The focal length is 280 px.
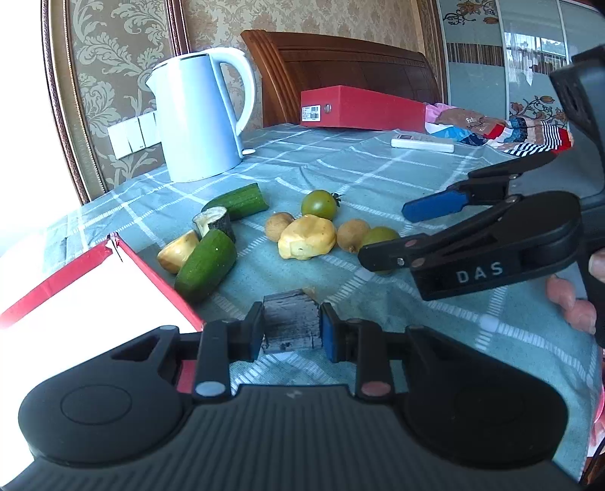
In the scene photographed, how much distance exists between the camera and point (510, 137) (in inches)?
44.83

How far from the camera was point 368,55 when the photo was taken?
3.962 ft

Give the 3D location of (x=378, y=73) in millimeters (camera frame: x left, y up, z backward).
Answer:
(-451, 886, -1265)

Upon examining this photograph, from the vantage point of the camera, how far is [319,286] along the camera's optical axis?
204mm

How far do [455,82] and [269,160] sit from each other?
3.15 m

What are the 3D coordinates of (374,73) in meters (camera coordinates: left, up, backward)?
(-0.420, 0.863, -1.241)

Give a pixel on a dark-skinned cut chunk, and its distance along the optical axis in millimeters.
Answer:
(291,322), 137 millimeters

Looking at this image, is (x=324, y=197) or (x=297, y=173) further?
(x=297, y=173)

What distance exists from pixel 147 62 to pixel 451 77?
3181 millimetres

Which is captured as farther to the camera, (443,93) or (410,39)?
(443,93)

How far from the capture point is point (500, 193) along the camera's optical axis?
0.535 ft

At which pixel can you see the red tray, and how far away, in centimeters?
(76, 287), 21.9 centimeters

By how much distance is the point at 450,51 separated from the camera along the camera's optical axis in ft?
7.47

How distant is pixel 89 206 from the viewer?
49.3 centimetres

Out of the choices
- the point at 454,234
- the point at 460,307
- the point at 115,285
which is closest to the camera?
the point at 454,234

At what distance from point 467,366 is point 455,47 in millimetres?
3516

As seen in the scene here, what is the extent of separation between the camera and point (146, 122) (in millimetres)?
625

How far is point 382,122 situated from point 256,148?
0.30 meters

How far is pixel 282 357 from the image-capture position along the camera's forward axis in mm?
154
